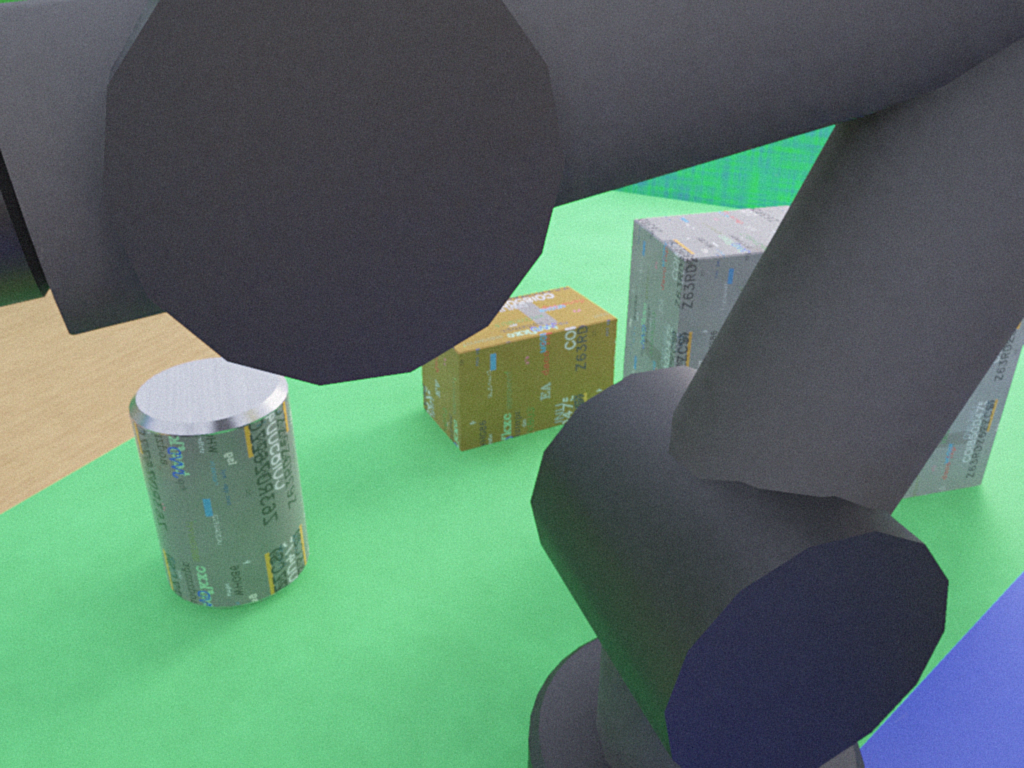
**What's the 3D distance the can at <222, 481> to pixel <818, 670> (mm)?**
The can at <222, 481> and pixel <818, 670> are 275 mm apart.

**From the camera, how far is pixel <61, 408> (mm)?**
Pixel <61, 408> has a depth from the camera of 2408 mm.

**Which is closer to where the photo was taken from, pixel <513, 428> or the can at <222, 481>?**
For pixel <513, 428> versus the can at <222, 481>, closer to the camera is the can at <222, 481>.

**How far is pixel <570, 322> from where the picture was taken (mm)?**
Pixel <570, 322> has a depth from the camera of 593 mm.

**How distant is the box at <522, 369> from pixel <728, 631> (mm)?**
The real-world distance between pixel <728, 631> and the box at <522, 369> is approximately 352 mm.

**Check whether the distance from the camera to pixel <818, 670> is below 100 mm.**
No

